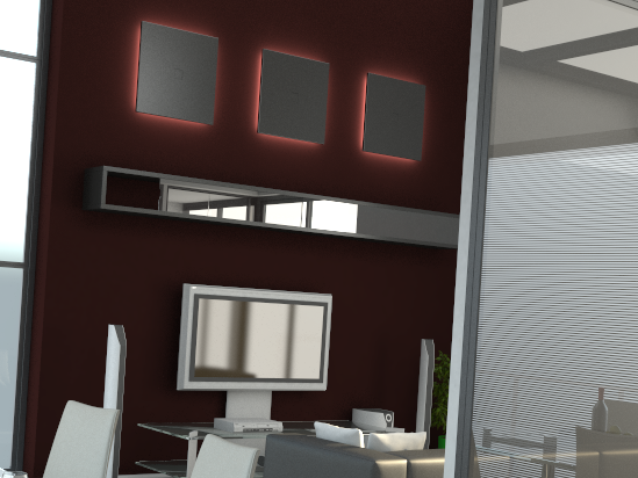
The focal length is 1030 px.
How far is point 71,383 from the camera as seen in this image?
729 cm

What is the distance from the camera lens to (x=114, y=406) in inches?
279

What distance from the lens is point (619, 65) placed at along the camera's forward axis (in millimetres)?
3252

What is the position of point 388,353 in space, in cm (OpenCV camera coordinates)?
(61, 102, 921)

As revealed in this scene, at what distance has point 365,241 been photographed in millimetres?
9061

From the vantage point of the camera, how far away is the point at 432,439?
9.54 m

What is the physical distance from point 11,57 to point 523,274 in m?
4.99

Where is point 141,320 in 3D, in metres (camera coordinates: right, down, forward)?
(-1.34, 0.62, 7.66)

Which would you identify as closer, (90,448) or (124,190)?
(90,448)

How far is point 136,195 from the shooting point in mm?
7657

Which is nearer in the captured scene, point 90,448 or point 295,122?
point 90,448

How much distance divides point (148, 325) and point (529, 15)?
481 centimetres

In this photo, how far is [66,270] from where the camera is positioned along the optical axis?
729cm

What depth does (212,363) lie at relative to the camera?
7821 mm

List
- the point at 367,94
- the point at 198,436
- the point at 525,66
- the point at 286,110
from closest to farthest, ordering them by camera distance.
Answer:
the point at 525,66
the point at 198,436
the point at 286,110
the point at 367,94

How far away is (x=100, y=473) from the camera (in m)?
3.61

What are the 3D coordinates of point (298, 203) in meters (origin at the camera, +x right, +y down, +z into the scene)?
(-0.17, -0.28, 8.24)

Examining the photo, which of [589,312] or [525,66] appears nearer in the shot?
[589,312]

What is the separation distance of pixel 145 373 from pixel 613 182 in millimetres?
5098

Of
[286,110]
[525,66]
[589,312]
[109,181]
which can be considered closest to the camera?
[589,312]

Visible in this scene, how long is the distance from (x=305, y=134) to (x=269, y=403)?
2.23 metres

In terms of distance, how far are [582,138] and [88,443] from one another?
6.56ft

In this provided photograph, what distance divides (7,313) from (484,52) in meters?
4.66
